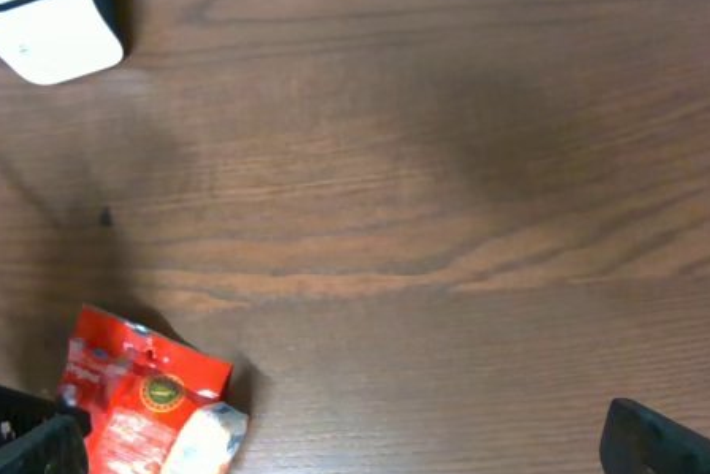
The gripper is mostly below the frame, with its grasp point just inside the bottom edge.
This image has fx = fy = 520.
The fingertips would come level with the packet after a forward move of 19.5 cm.
The fingertips would come level with the scanner after a forward move of 34.0 cm.
Relative to the jaws, the side-to-side position of the scanner is 21.4 cm left.
Measured against the claw, the packet lies left.
The up/down offset of the scanner from the tool axis, in the tool frame, is 7.5 cm up.
